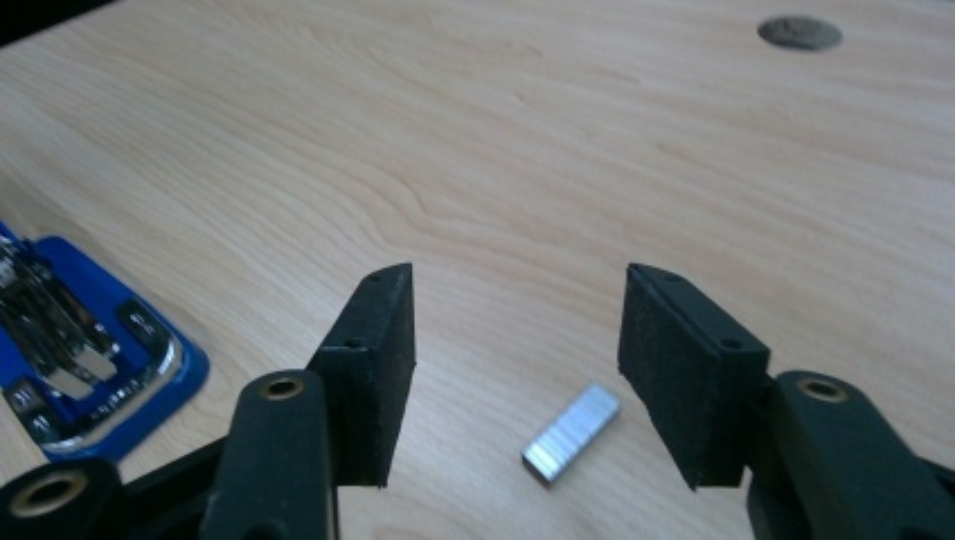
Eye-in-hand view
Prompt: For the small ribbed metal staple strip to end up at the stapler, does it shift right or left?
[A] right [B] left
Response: B

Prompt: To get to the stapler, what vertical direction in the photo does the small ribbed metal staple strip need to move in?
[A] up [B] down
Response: A

